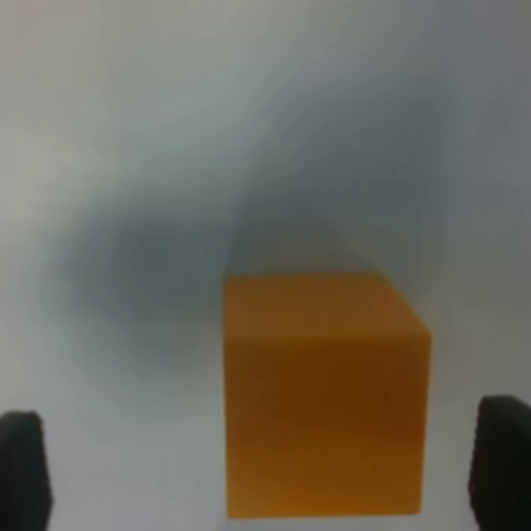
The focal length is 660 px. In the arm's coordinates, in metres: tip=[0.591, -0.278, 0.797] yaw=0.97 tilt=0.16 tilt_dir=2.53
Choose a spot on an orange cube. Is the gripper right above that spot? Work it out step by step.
Orange cube: pixel (323, 392)
Going straight down, the gripper lands at: (250, 414)
Gap right in the image ≈ 0.014 m
Gap up in the image ≈ 0.004 m
Image right, in the arm's axes = (cos(yaw), sin(yaw)) = (cos(0.97), sin(0.97)) = (0.565, 0.825)
Image up, in the arm's axes = (-sin(yaw), cos(yaw)) = (-0.825, 0.565)
Move = gap right × image right + gap up × image up = 0.014 × (0.565, 0.825) + 0.004 × (-0.825, 0.565) = (0.005, 0.014) m
Goal = tip + move = (0.591, -0.278) + (0.005, 0.014) = (0.596, -0.264) m
Length of the move = √(0.005² + 0.014²) = 0.015 m
Lined up (within 0.02 m)? 0.015 < 0.02, so yes
